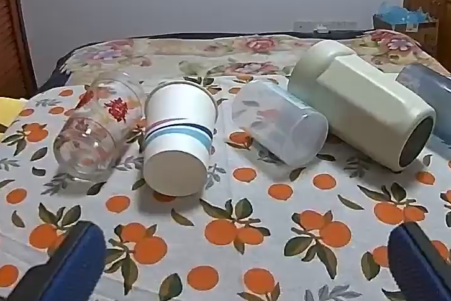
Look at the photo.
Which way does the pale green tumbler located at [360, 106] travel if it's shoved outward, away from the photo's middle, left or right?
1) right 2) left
1

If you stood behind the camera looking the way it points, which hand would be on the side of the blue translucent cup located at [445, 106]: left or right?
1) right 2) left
1

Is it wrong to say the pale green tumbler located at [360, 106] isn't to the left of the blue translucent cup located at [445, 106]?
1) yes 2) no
1

